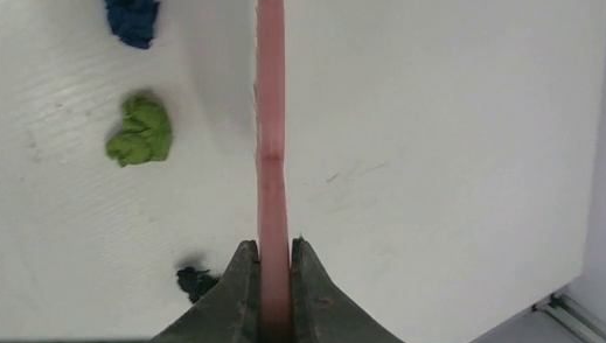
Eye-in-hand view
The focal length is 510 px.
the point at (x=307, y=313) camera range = 4 in
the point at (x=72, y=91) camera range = 11 in
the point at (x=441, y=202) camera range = 18 in
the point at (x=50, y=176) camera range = 12 in
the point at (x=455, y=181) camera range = 18 in
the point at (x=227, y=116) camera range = 13 in
